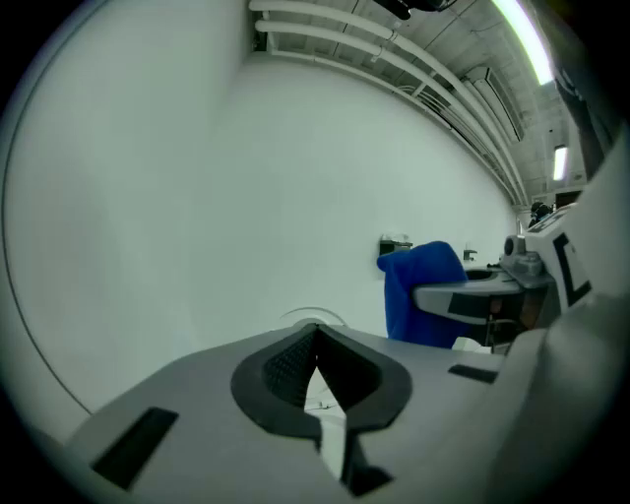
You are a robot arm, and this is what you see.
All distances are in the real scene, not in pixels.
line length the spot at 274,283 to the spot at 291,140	776 mm.
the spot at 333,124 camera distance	751 mm.
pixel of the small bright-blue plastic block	Not found.
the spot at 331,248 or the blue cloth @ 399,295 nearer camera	The blue cloth @ 399,295.
